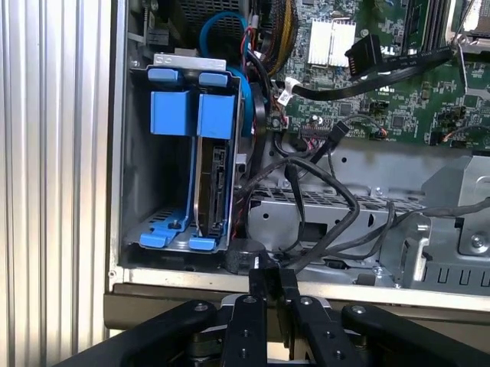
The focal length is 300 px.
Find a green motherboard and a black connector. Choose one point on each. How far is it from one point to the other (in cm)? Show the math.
Green motherboard: at (419, 108), depth ≈ 31.7 cm
Black connector: at (364, 56), depth ≈ 12.8 cm
Offset in the image plane ≈ 13.5 cm
Depth offset = 31.7 - 12.8 = 18.9 cm
Distance = √(offset in the image plane² + depth offset²) = √(13.5² + 18.9²) = 23.2 cm
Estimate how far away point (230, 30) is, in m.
0.25
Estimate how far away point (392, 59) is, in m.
0.16
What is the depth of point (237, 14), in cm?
22.2
